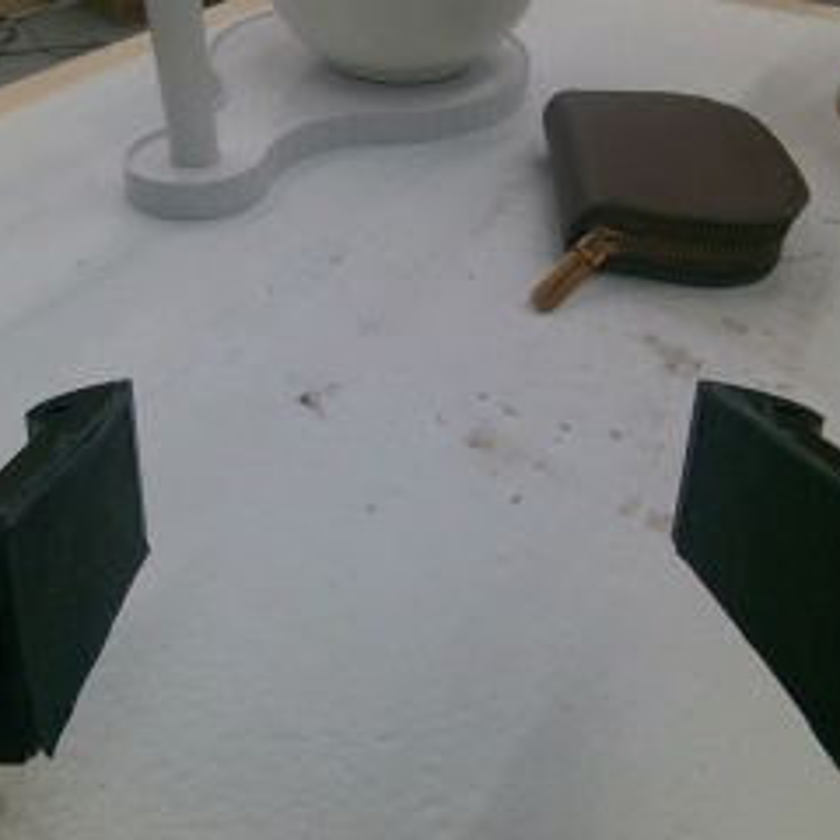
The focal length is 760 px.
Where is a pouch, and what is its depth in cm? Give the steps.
Position in the image: (680, 183)
Edges: (558, 201), (806, 201)
Apparent size = 806 − 558 = 248 px
True size ≈ 8.4 cm
Distance = focal length × true size / apparent size = 760 × 8.4 / 248 = 25.7 cm
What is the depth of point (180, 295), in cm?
26.3
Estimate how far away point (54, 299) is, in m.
0.262
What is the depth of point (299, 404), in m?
0.224
